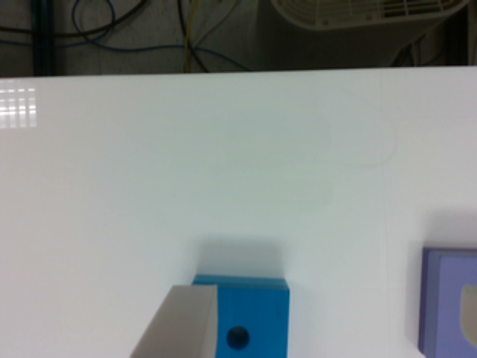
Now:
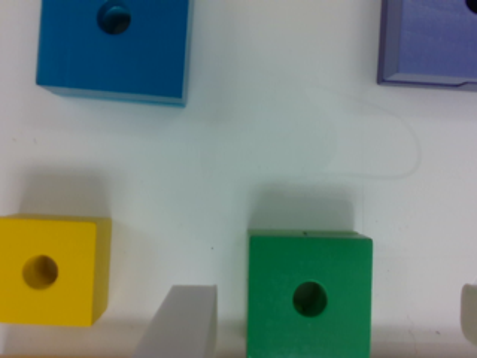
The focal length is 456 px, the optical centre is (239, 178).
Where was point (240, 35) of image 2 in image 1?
[318, 319]
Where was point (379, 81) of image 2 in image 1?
[420, 349]
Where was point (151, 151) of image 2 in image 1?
out of view
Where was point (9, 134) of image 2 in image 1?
out of view
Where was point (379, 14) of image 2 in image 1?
[419, 300]
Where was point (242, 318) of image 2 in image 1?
out of view
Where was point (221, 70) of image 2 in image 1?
[305, 345]
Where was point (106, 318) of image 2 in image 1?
out of view
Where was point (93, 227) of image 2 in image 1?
out of view
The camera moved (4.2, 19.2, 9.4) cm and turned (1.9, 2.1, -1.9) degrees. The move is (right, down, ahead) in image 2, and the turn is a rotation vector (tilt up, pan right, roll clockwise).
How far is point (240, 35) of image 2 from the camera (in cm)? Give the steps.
Same point in image 1: (318, 319)
Lens distortion: small
Corrected for the turn = (318, 319) rotated by (-1.9, -2.1, 1.9) degrees = (297, 337)
Parallax in y = 337 - 35 = 302 px
Pixels from centre = 337 - 178 = 159 px
Depth = (focal length * move down - pixels from centre * move ahead) / parallax = (456 * 19.2 - 159 * 9.4) / 302 = (8755.2 - 1494.6) / 302 = 7260.6 / 302 = 24.0 cm
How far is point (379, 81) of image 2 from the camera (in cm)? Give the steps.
Same point in image 1: (420, 349)
Lens distortion: small
Corrected for the turn = (420, 349) rotated by (-1.9, -2.1, 1.9) degrees = (397, 370)
Parallax in y = 370 - 81 = 289 px
Pixels from centre = 370 - 178 = 192 px
Depth = (focal length * move down - pixels from centre * move ahead) / parallax = (456 * 19.2 - 192 * 9.4) / 289 = (8755.2 - 1804.8) / 289 = 6950.4 / 289 = 24.0 cm
